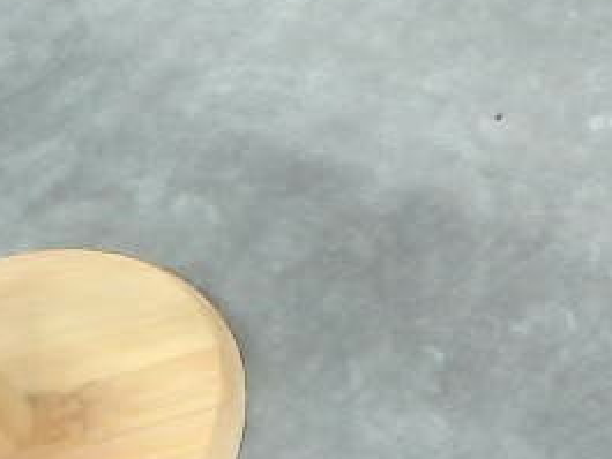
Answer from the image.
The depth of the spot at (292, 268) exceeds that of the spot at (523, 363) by 51 mm.
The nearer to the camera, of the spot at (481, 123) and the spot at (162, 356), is the spot at (162, 356).
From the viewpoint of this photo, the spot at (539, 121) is 394 mm away.
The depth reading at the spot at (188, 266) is 389 mm.
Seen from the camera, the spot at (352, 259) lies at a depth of 372 mm.
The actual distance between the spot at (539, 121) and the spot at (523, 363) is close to 111 mm.
